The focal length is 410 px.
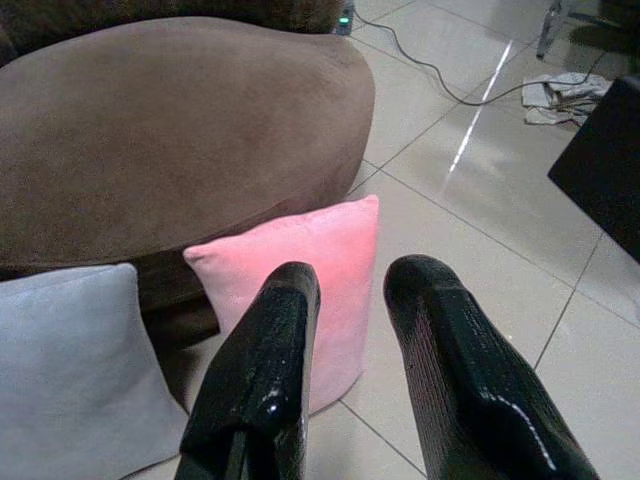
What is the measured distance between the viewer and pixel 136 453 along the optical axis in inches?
22.16

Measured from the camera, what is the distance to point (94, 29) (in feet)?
2.417

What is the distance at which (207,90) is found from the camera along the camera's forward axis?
59.3cm

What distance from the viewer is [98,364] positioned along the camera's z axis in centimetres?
43.4

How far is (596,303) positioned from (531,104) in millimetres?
775

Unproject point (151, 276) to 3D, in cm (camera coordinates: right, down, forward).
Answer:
(-21.2, 4.2, 50.9)

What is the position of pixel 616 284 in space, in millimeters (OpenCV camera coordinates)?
(712, 99, 971)

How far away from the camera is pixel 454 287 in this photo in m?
0.080

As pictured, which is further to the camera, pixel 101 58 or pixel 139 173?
pixel 101 58

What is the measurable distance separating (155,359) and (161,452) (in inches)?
6.62

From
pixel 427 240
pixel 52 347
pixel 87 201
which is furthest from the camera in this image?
pixel 427 240

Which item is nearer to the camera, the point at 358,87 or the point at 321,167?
the point at 321,167

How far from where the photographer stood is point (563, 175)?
1.138 metres

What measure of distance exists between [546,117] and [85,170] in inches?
55.02

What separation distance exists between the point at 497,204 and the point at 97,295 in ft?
3.272

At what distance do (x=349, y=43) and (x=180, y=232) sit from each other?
21.99 inches

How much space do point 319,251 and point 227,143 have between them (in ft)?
0.624

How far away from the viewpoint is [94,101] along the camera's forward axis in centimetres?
55.7

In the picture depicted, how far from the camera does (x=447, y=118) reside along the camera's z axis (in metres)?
1.318

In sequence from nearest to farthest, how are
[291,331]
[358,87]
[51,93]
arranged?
[291,331]
[51,93]
[358,87]

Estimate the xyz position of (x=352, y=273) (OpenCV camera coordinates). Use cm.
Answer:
(4.4, 4.3, 57.3)

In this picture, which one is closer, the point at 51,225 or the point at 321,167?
the point at 51,225

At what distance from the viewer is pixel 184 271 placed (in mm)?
525
